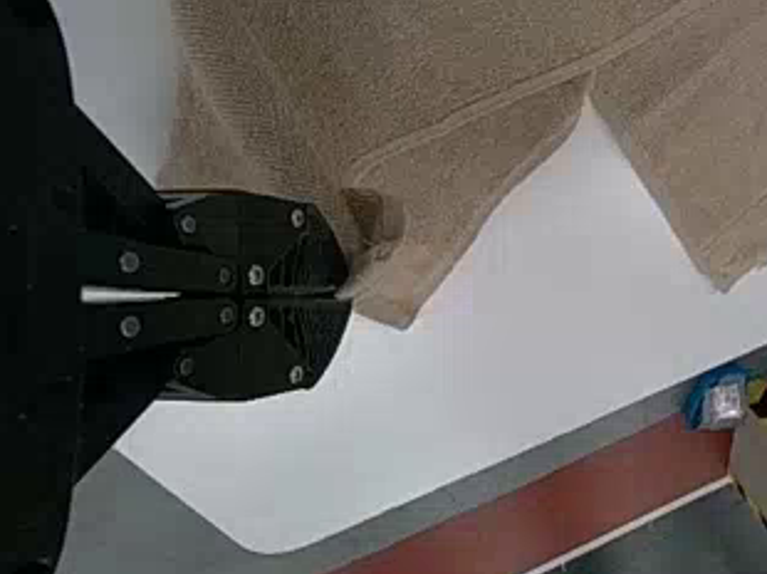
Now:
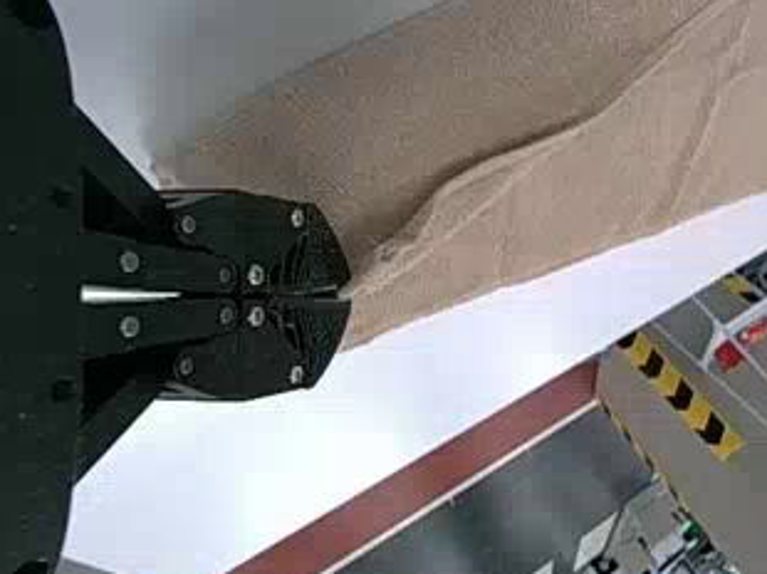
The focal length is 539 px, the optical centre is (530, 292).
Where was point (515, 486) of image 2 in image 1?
[633, 563]
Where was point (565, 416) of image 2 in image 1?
[692, 491]
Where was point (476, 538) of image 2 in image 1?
out of view
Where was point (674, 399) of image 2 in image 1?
out of view
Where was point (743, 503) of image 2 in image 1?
out of view
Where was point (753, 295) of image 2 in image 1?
out of view
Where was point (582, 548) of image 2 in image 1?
out of view
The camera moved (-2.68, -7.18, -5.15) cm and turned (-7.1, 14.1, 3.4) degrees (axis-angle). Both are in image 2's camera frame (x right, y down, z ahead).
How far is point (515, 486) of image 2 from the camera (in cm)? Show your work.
Match in image 1: (633, 563)
Lens distortion: small
Corrected for the turn = (633, 563) rotated by (7.1, -14.1, -3.4) degrees = (510, 477)
Shift in y = 477 - 486 = -9 px, too small to triangulate
Depth ≈ 354.7 cm
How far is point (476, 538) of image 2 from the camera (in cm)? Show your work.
Match in image 1: out of view, so can't triangulate
Depth ≈ 383.4 cm
